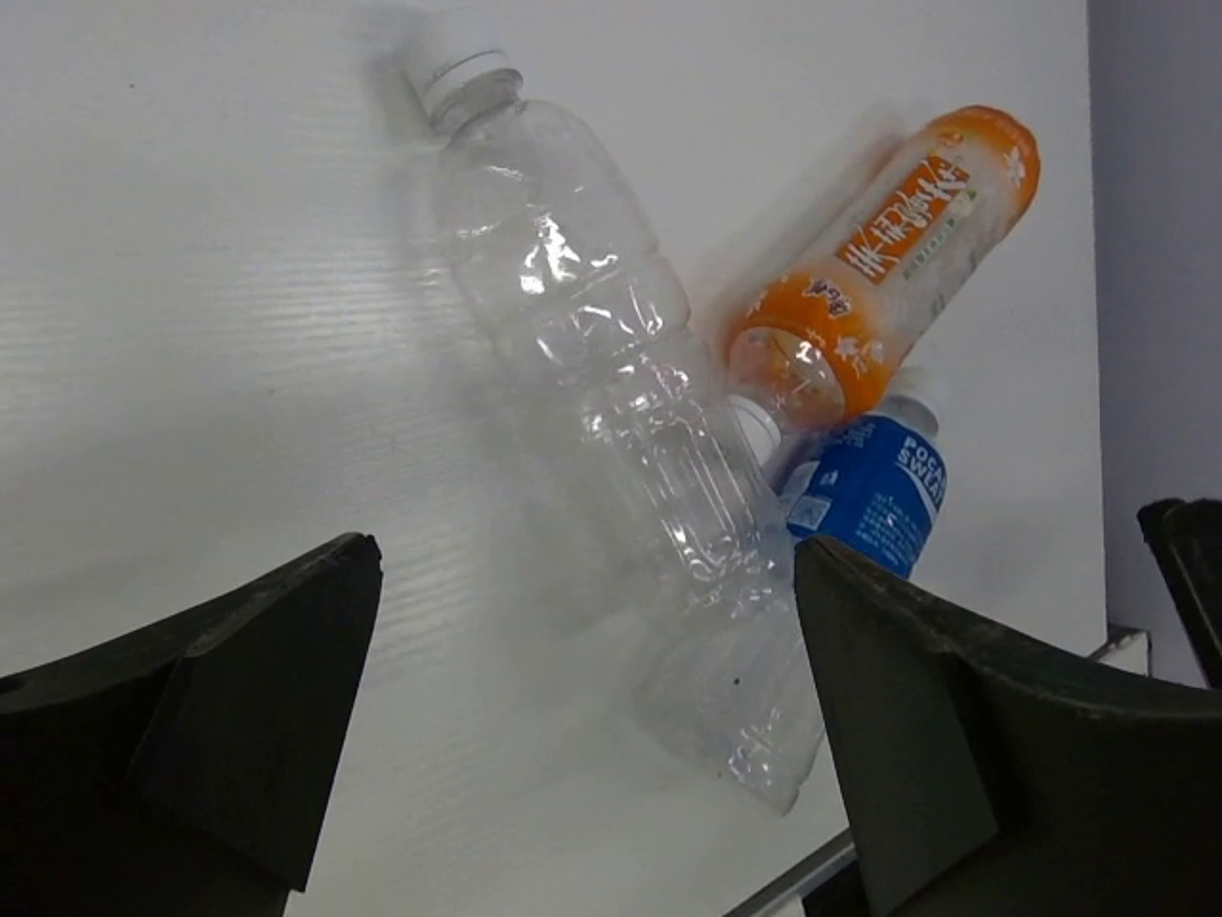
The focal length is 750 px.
As far as I can tell, the bottle seen at (x=816, y=352) is twenty-nine centimetres from the camera.
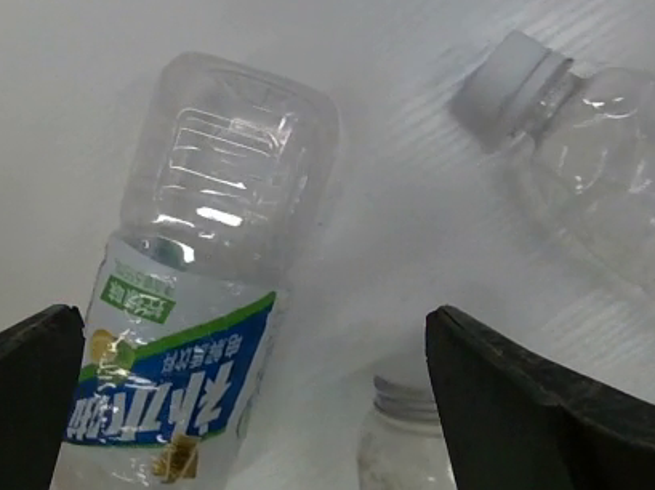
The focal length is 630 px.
As far as I can tell, the bottle seen at (x=237, y=138) is twenty centimetres from the camera.
